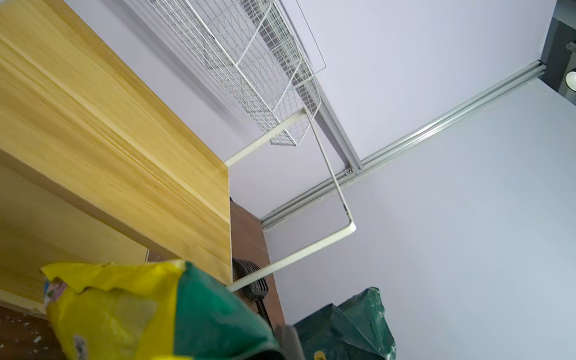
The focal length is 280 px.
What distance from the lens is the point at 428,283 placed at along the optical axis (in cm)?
76.1

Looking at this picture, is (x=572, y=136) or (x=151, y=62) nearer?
(x=151, y=62)

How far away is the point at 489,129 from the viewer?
862mm

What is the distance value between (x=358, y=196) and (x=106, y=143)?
80.2cm

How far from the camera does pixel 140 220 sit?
22.9 centimetres

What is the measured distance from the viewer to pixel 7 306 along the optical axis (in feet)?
0.88

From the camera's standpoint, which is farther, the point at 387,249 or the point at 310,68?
the point at 387,249

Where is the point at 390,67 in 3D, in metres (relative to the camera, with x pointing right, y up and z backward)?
(0.247, 0.259, -0.717)

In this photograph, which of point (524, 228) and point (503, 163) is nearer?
point (524, 228)

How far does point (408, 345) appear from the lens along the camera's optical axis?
2.375 feet

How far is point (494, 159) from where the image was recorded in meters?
0.82

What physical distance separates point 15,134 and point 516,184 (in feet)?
3.20

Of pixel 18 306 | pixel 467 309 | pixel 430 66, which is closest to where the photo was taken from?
pixel 18 306

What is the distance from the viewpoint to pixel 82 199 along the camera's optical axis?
18.9cm

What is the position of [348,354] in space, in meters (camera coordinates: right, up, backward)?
(0.049, -0.137, -0.239)

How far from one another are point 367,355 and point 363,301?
15.1 cm

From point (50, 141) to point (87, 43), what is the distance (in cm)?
13.9

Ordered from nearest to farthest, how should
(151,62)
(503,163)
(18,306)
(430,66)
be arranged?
(18,306)
(151,62)
(430,66)
(503,163)

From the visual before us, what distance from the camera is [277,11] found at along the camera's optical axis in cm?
50.6

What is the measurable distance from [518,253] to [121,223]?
85.4cm

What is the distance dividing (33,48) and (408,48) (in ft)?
2.35

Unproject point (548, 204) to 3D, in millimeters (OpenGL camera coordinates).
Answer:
(620, -55, -737)

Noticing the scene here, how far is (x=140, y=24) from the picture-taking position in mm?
479
